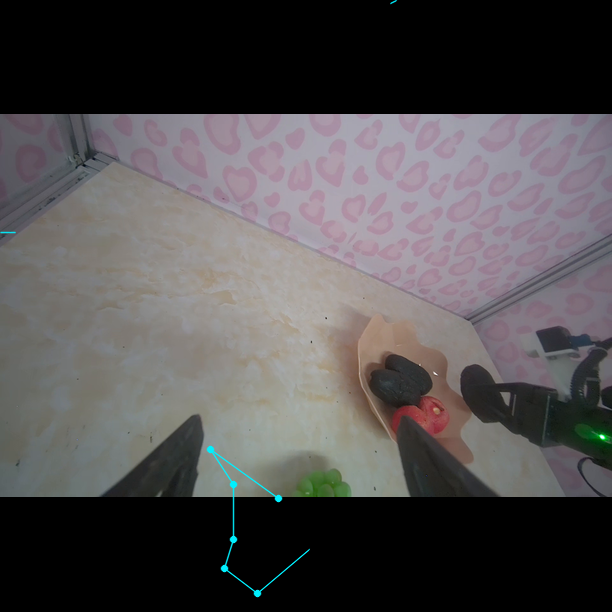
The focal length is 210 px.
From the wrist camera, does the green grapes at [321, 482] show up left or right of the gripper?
right

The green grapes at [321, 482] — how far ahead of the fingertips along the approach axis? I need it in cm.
7.1

